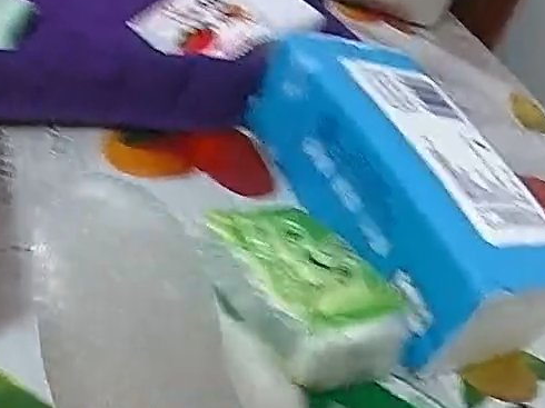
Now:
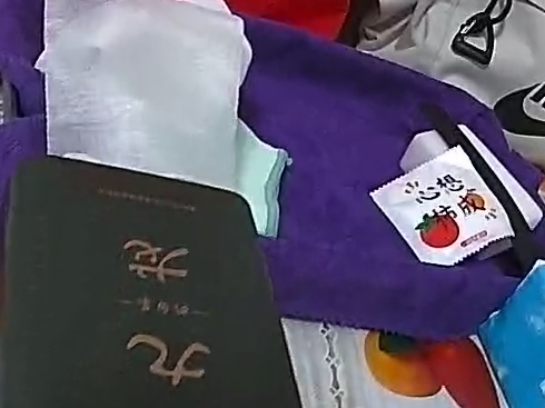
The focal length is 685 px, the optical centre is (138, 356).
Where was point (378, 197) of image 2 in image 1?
[134, 24]
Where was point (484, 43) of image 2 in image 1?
out of view
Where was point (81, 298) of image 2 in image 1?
out of view
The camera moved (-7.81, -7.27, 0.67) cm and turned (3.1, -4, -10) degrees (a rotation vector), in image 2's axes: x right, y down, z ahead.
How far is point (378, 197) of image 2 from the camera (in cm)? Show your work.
Match in image 1: (134, 24)
Lens distortion: too large to triangulate
Estimated depth: about 35.7 cm
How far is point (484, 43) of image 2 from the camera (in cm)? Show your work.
Match in image 1: out of view, so can't triangulate
Estimated depth: about 41.7 cm
